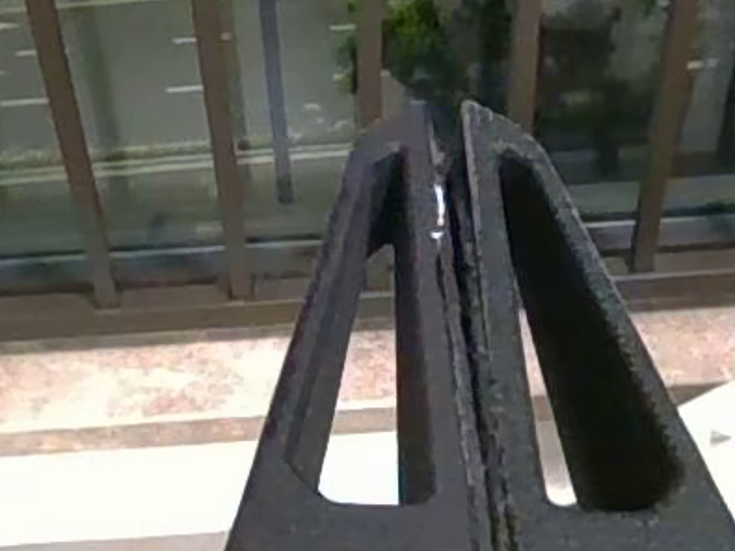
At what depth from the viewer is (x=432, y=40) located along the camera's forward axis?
99.8 centimetres

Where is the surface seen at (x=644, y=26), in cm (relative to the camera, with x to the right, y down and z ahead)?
(23.1, -20.9, 100.6)

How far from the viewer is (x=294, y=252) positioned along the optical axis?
115.9 cm

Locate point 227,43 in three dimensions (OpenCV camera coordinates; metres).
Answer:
(-0.117, -0.193, 0.987)

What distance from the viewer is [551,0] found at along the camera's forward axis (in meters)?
0.980

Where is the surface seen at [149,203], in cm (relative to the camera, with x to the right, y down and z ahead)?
(-20.4, -6.8, 111.7)

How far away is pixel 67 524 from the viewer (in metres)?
1.271

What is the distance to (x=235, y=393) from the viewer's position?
3.760 ft

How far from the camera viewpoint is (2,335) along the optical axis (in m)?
1.158

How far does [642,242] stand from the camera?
1.151m

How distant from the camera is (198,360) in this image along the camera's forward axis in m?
1.170

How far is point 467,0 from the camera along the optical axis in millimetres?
972
